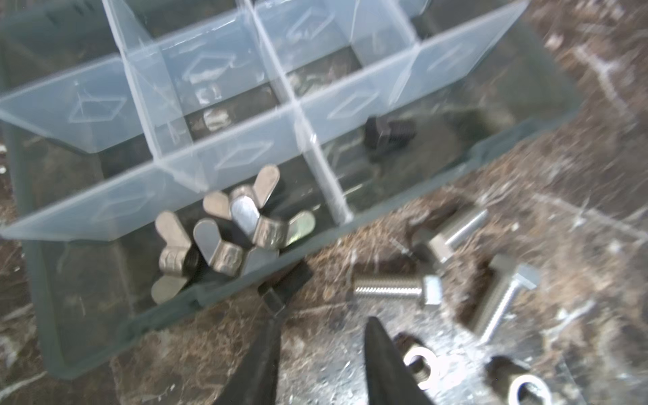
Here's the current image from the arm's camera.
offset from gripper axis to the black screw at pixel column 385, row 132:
Right 4.2 cm, then up 5.8 cm.
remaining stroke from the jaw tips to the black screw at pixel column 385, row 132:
8.9 cm.
